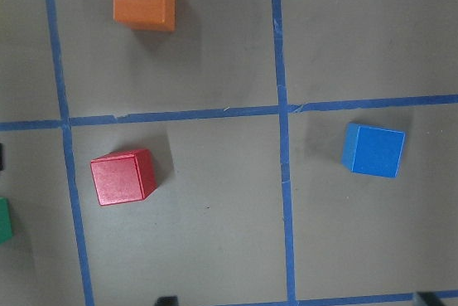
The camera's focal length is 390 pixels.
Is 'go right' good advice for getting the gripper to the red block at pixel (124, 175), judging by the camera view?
no
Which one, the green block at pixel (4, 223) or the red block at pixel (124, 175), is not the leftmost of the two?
the red block
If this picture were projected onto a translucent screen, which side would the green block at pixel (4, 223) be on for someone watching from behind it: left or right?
right
